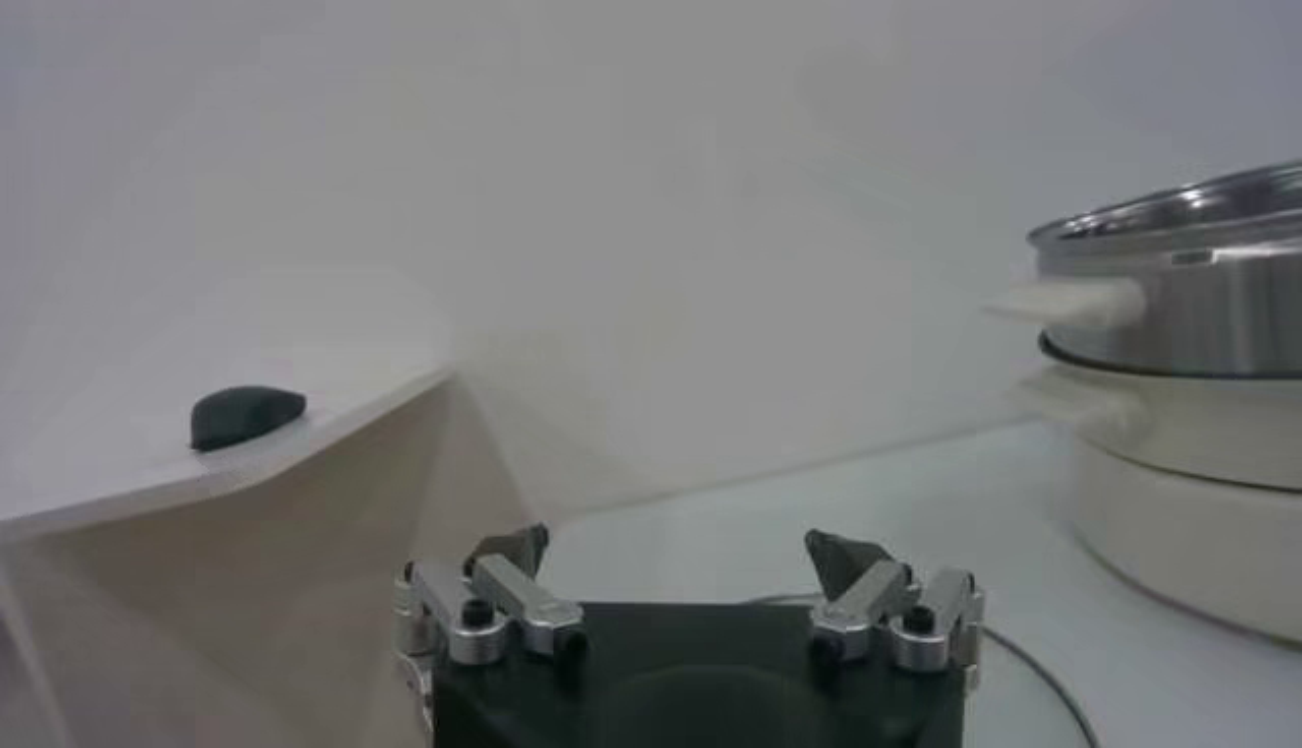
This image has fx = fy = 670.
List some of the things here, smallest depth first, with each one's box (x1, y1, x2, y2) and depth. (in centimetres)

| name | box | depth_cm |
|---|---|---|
| metal steamer pot | [995, 161, 1302, 378] | 31.6 |
| white electric cooking pot | [991, 163, 1302, 640] | 33.1 |
| black computer mouse | [191, 386, 305, 451] | 51.8 |
| white corner shelf | [0, 341, 452, 543] | 74.5 |

